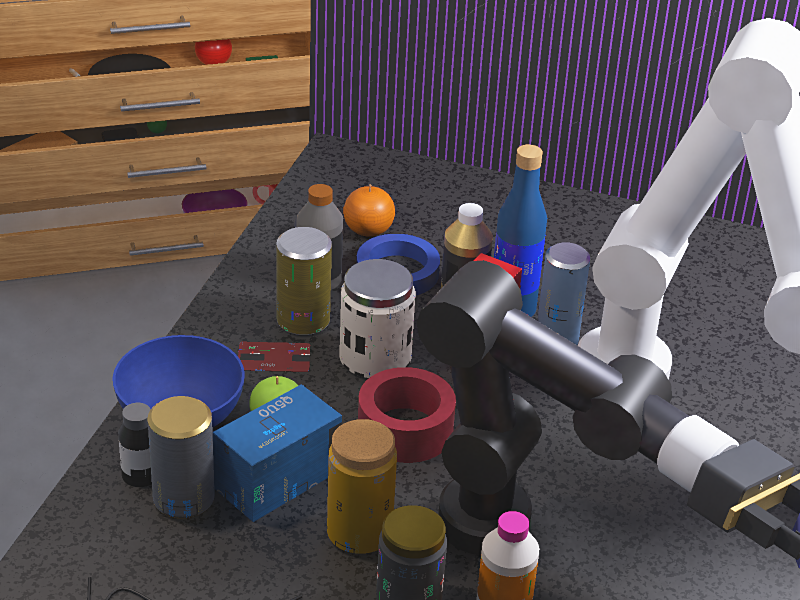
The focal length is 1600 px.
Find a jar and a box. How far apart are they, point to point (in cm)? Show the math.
Jar: at (360, 484), depth: about 161.1 cm
Box: at (274, 452), depth: about 167.6 cm
Gap in the image plane: about 9.5 cm
Depth gap = 167.6 - 161.1 = 6.5 cm
Straight-line distance = sqrt(gap in the image plane^2 + depth gap^2) = sqrt(9.5^2 + 6.5^2) = 11.5 cm
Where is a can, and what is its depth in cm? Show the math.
Position in the image: (564, 289)
Edge pixels: (541, 289), (584, 295)
Apparent span = sqrt((584 - 541)^2 + (295 - 289)^2) = 43 px
Physical span: about 5.1 cm
Distance from the camera = focal length * physical span / apparent span = 1600 * 5.1 / 43 = 189.8 cm
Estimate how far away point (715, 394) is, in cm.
191.2
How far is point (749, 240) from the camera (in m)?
2.175
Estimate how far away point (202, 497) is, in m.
1.697
